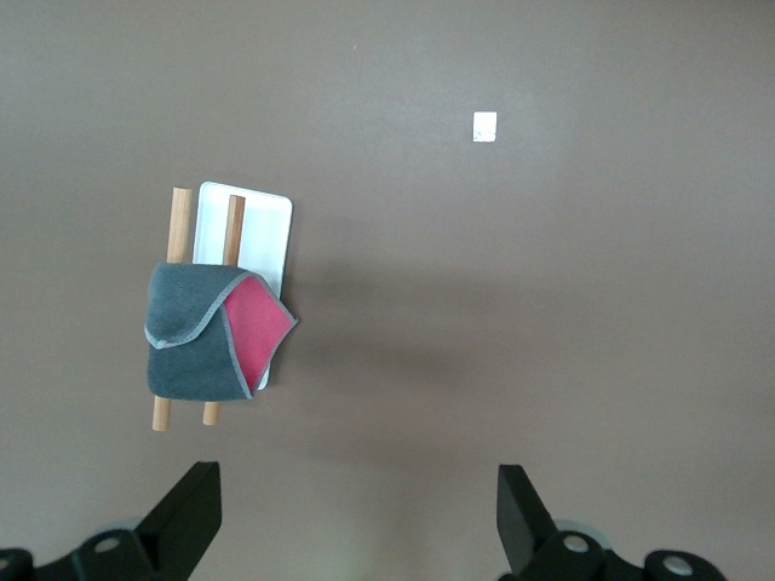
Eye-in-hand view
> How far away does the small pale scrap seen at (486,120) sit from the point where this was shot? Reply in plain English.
Seen from the camera, the small pale scrap seen at (486,120) lies at a depth of 50.9 cm.
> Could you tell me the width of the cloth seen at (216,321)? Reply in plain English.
The physical width of the cloth seen at (216,321) comes out to 15.2 cm.
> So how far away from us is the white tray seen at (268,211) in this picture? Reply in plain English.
The distance from the camera to the white tray seen at (268,211) is 53.5 cm.
